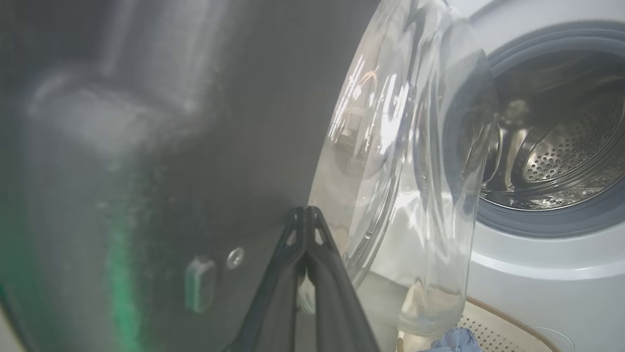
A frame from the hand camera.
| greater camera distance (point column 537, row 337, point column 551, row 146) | point column 551, row 146 |
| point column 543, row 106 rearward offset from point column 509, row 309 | 100 millimetres |
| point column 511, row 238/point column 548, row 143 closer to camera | point column 511, row 238 |
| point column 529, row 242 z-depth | 428 millimetres |
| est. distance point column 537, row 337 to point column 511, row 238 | 197 millimetres |
